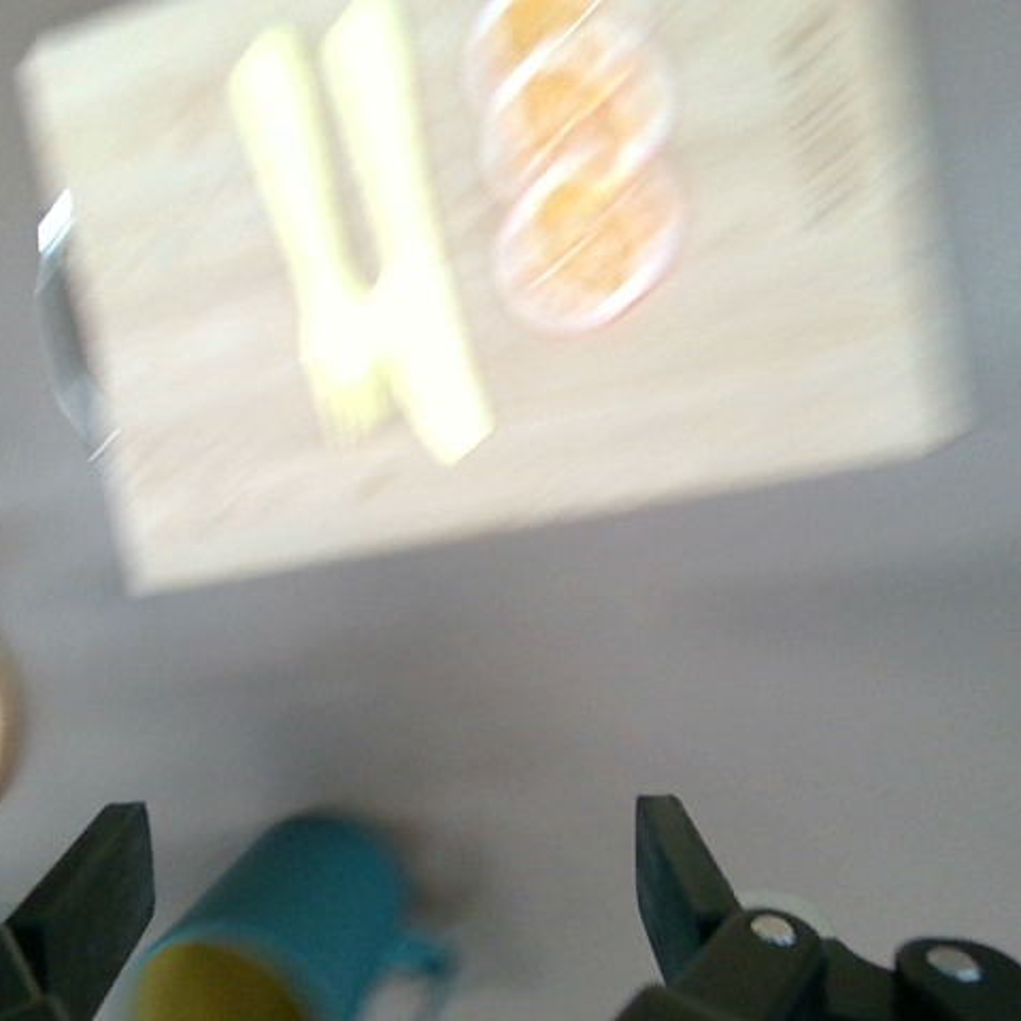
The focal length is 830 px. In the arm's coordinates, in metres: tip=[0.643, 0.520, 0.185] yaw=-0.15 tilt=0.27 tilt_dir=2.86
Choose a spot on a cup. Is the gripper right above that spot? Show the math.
Cup: at (290, 941)
Going straight down, the gripper lands at: (534, 624)
Gap right in the picture ~ -0.071 m
Gap up in the picture ~ -0.097 m
Picture right, in the arm's axes = (cos(yaw), sin(yaw)) = (cos(-0.15), sin(-0.15)) = (0.989, -0.149)
Picture up, in the arm's axes = (-sin(yaw), cos(yaw)) = (0.149, 0.989)
Move = gap right * picture right + gap up * picture up = -0.071 * (0.989, -0.149) + (-0.097) * (0.149, 0.989) = (-0.085, -0.085) m
Target = tip + move = (0.643, 0.520) + (-0.085, -0.085) = (0.558, 0.435) m
Length of the move = sqrt((-0.085)**2 + (-0.085)**2) = 0.120 m
Lined up (within 0.02 m)? 0.120 >= 0.02, so no
